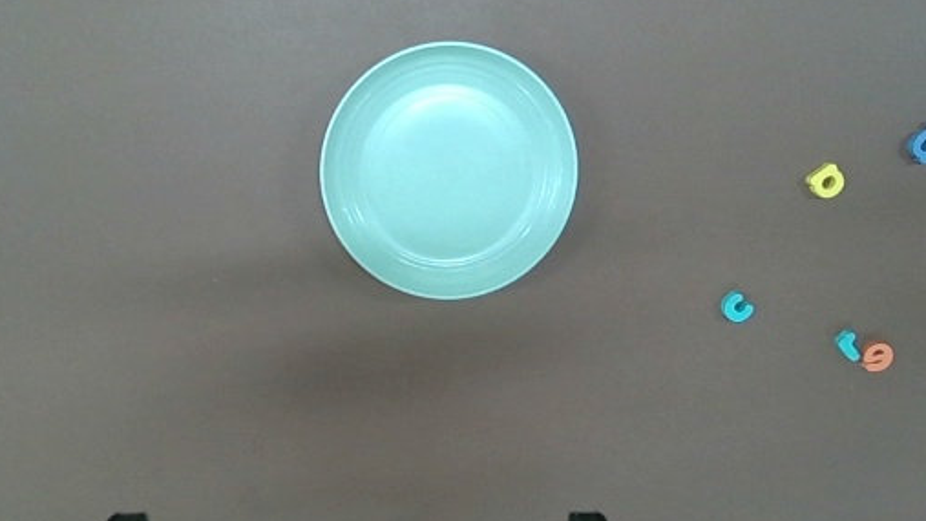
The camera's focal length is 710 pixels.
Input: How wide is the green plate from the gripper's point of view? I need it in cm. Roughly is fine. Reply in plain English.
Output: The true width of the green plate is 20cm.
